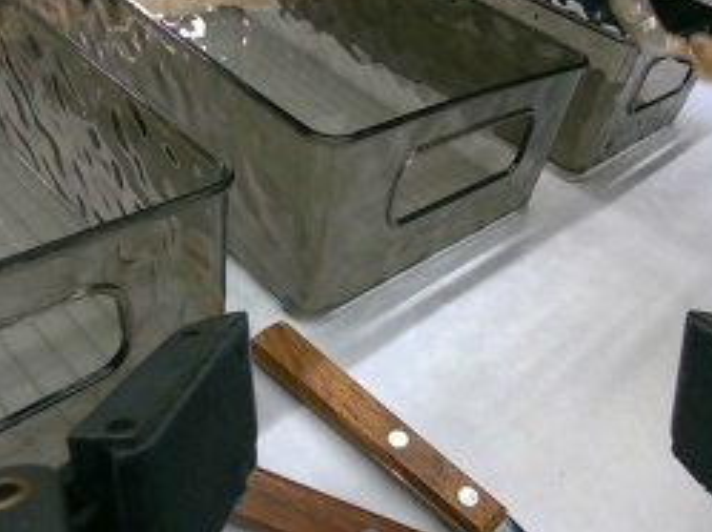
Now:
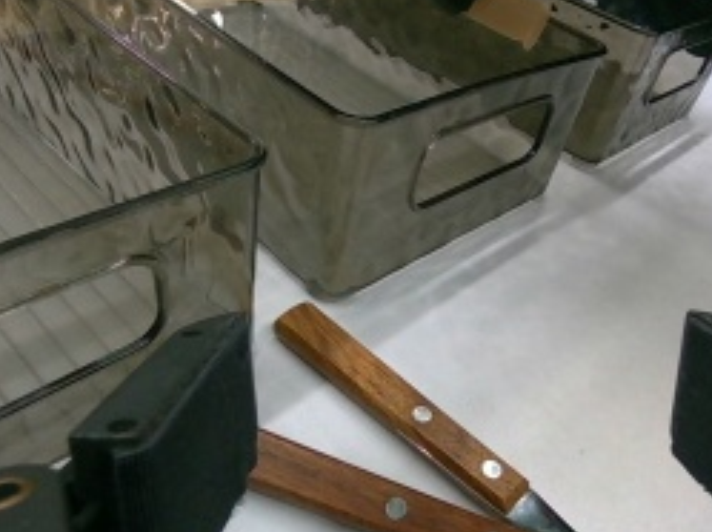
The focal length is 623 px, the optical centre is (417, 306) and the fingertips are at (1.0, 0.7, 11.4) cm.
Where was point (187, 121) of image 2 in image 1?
[154, 141]
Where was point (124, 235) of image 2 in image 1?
[89, 261]
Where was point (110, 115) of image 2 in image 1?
[77, 131]
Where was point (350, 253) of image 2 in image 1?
[326, 269]
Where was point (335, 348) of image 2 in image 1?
[310, 370]
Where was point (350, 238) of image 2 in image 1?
[326, 255]
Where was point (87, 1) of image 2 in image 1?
[57, 10]
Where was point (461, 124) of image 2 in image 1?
[439, 140]
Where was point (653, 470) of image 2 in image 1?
[633, 492]
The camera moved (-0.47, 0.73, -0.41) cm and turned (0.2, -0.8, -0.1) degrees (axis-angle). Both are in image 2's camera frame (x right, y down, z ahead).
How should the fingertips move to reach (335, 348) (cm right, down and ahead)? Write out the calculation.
Match in image 1: (310, 370)
Lens distortion: small
With the camera's turn undone = (310, 370) rotated by (-0.2, 0.8, 0.1) degrees = (319, 372)
Disparity in y = 372 - 348 = 24 px
Pixels from centre = 372 - 306 = 66 px
Depth = (focal length × move down - pixels from centre × move ahead) / disparity = (623 × 0.73 - 66 × (-0.41)) / 24 = (454.79 - (-27.06)) / 24 = 481.85 / 24 = 20.1 cm
Right of the camera = (x - centre x) × depth / focal length = (335 - 417) × 20.1 / 623 = -2.6 cm
Down from the camera = (y - centre y) × depth / focal length = (348 - 306) × 20.1 / 623 = 1.4 cm
From the fingertips = (right, down, depth) - fingertips = (-2.6, 1.4, 20.1) - (1.0, 0.7, 11.4) = (-3.6, 0.7, 8.7) cm
If I closed now, would that point be between the fingertips? no
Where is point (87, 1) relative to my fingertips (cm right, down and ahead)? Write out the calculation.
Match in image 1: (57, 10)
Lens distortion: small
With the camera's turn undone = (57, 10) rotated by (-0.2, 0.8, 0.1) degrees = (70, 14)
Disparity in x = 70 - 87 = -17 px
Pixels from centre = 70 - 417 = -347 px
Depth = (focal length × move right - pixels from centre × move ahead) / disparity = (623 × (-0.47) - (-347) × (-0.41)) / (-17) = (-292.81 - 142.27) / (-17) = -435.08 / (-17) = 25.6 cm
Right of the camera ≈ -13.7 cm
Down from the camera ≈ -12.7 cm
From the fingertips = (right, down, depth) - fingertips = (-13.7, -12.7, 25.6) - (1.0, 0.7, 11.4) = (-14.7, -13.4, 14.2) cm
If I closed now, would that point be between the fingertips? no
